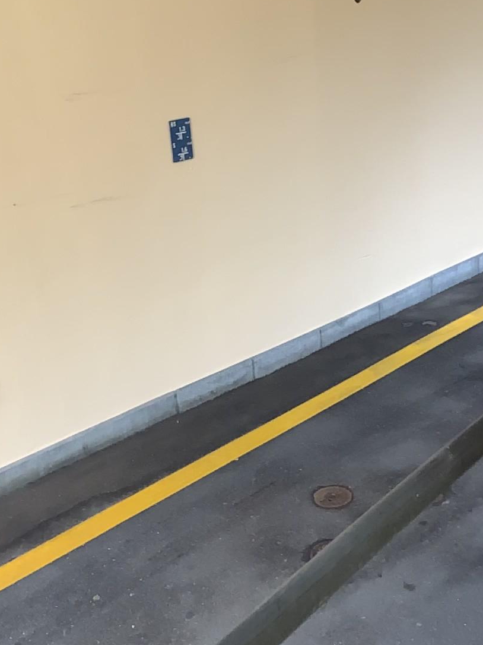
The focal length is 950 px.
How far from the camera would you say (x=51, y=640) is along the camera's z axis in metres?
3.77

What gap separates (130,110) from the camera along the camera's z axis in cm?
490

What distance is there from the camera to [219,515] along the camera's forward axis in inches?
180

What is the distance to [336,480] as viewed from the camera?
464 cm

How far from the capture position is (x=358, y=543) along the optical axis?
999 millimetres

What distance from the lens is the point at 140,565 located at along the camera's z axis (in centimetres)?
423

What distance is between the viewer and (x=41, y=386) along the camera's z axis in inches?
194

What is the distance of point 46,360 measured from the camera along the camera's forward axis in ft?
16.1
